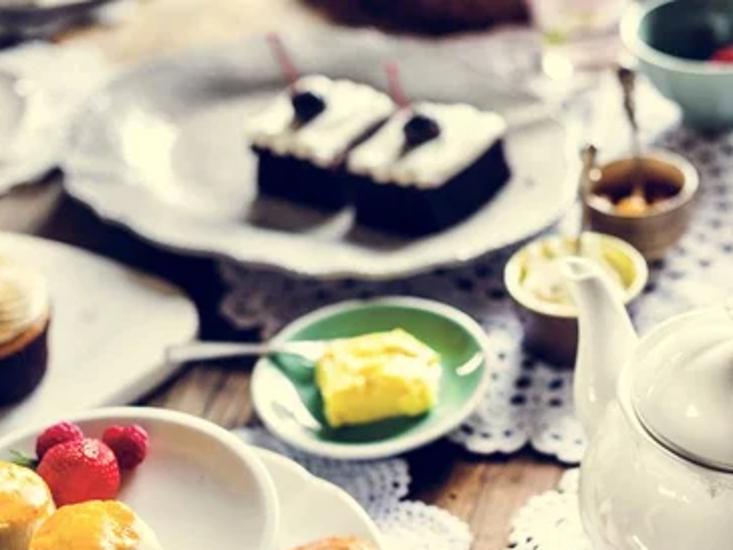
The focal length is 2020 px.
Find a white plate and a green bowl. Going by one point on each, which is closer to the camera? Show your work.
White plate: at (212, 178), depth ≈ 118.0 cm
Green bowl: at (385, 436), depth ≈ 98.3 cm
Compare the depths: 98.3 < 118.0
Closer: green bowl
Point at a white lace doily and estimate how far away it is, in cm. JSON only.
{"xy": [717, 250], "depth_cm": 110.0}
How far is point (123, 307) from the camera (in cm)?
108.6
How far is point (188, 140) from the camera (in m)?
1.21
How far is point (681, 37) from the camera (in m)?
1.20
